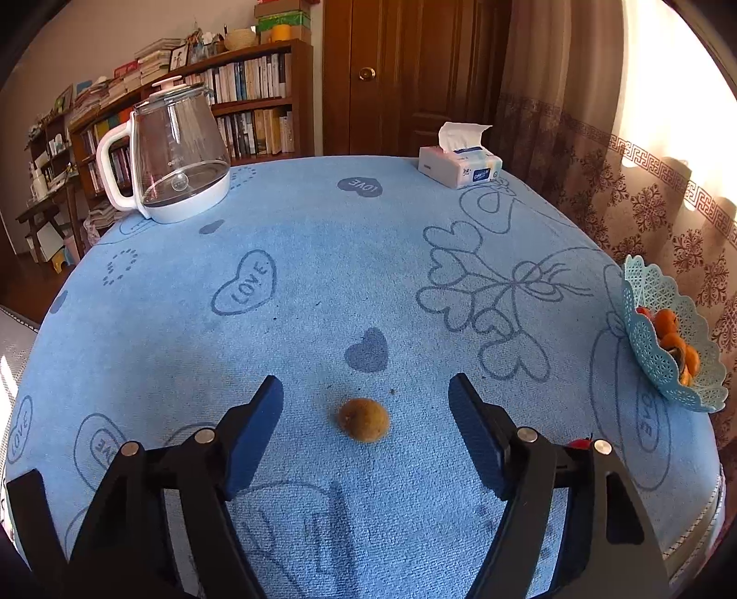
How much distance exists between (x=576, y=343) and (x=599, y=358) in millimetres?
30

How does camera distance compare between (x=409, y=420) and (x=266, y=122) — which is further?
(x=266, y=122)

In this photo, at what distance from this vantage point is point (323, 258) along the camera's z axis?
26.2 centimetres

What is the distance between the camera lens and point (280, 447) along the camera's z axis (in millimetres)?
143

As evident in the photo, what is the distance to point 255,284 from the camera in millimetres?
234

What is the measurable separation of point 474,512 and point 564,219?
0.443 m

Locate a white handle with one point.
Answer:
[104, 170]

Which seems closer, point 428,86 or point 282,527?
point 282,527

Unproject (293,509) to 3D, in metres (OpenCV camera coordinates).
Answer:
(-0.038, 0.108, 0.117)

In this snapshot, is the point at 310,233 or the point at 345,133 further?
the point at 345,133

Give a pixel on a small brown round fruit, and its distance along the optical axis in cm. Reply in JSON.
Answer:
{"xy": [363, 419], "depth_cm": 13.9}

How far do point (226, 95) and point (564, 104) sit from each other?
1.327 meters

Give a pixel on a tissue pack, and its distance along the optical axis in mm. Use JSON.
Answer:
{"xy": [458, 166], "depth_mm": 373}

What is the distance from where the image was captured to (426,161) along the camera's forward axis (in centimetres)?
42.1

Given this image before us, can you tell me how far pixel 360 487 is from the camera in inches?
5.09

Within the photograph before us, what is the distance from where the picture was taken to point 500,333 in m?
0.207

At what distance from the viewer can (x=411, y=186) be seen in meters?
0.389

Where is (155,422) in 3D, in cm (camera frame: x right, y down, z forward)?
(-14.1, 8.0, 13.9)

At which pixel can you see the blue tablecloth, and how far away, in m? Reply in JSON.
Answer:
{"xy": [322, 257], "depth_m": 0.263}

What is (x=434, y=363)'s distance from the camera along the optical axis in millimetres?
188

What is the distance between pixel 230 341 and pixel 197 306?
5.5 centimetres
